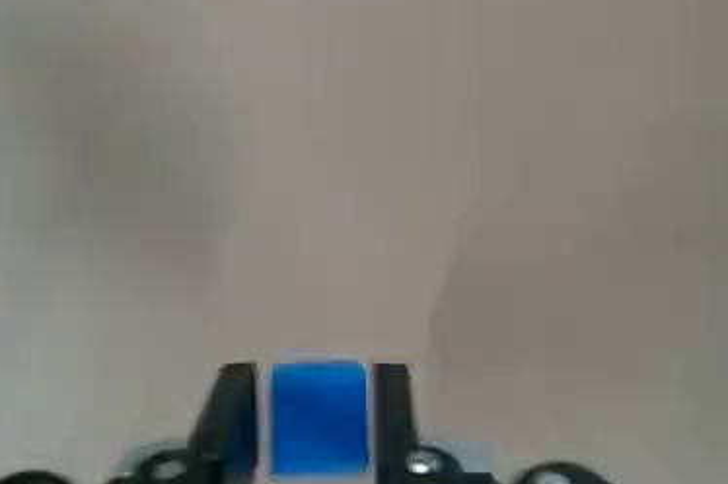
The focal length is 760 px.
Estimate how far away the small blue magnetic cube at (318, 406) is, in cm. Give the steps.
Physical size ≈ 2.2 cm
Opposite edges: (318, 360), (318, 479)
Size in pixels = 479 − 360 = 119 px
Distance = focal length × physical size / size in pixels = 760 × 2.2 / 119 = 14.1 cm
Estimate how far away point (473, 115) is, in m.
0.249
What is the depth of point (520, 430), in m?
0.229
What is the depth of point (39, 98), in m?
0.245
